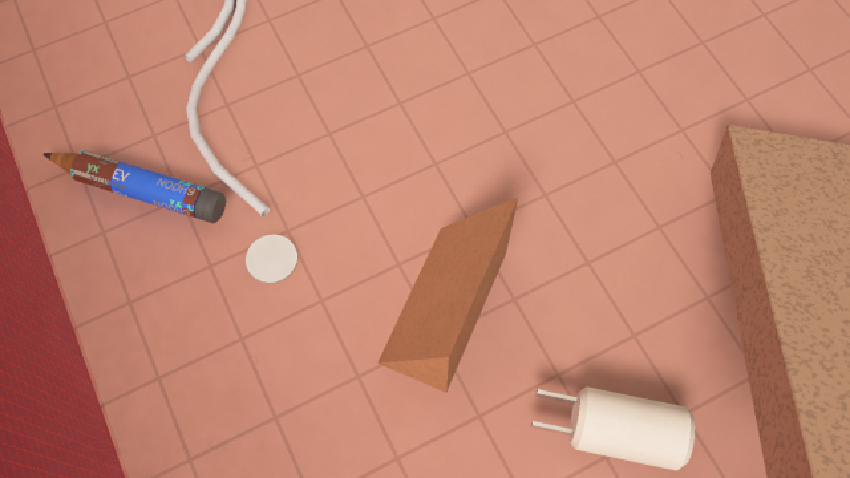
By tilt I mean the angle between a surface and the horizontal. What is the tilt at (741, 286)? About 90°
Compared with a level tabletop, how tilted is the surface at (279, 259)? About 0°
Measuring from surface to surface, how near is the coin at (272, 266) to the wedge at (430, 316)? About 5.2 centimetres
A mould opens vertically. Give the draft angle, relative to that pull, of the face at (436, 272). About 29°
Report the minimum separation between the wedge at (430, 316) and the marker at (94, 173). About 9.4 centimetres
